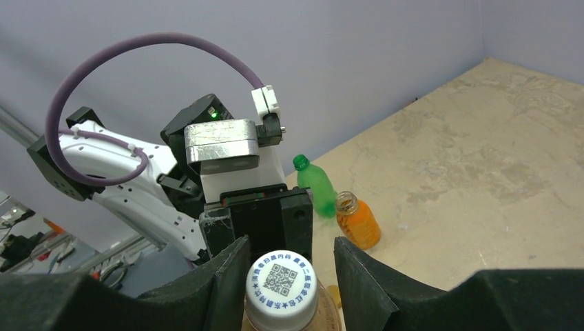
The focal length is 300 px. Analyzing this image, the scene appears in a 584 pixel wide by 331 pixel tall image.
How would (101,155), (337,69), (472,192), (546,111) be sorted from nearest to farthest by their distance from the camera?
1. (101,155)
2. (472,192)
3. (546,111)
4. (337,69)

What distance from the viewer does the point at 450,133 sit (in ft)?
2.166

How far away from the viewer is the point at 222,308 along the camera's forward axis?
0.084 meters

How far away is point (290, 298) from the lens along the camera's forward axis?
0.114m

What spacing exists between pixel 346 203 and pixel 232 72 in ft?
1.323

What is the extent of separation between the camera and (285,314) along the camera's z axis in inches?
4.30

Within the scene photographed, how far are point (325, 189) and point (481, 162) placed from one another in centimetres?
30.5

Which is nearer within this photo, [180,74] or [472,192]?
[472,192]

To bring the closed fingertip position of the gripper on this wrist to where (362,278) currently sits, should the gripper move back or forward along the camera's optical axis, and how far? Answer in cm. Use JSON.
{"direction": "back", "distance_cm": 6.0}

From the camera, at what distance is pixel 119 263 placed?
0.862 meters

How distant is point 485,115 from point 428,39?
0.795ft

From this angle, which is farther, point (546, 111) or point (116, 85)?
point (116, 85)

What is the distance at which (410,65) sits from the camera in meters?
0.770

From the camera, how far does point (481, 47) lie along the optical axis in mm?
786

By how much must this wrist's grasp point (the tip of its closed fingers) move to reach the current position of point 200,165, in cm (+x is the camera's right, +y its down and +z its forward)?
(-5.6, -3.8, 3.4)

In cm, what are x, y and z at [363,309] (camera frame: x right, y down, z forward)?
(1.9, 4.0, 8.6)

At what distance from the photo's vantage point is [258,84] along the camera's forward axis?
20.7cm

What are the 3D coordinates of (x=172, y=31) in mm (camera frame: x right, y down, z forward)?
(-263, -290, 626)

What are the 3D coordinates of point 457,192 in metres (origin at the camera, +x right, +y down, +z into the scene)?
(0.297, 0.042, 0.550)

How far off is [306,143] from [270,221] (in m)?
0.614

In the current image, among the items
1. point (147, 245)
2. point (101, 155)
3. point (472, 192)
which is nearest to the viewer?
point (101, 155)

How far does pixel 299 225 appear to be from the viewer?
21.2 centimetres

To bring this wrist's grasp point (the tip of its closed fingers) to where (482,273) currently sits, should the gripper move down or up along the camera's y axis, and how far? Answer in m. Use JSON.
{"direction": "up", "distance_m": 0.023}

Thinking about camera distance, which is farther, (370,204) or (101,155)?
(370,204)

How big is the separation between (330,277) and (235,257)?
48.1cm

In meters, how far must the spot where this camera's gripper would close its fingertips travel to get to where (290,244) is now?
0.069

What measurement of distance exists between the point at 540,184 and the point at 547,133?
12.6cm
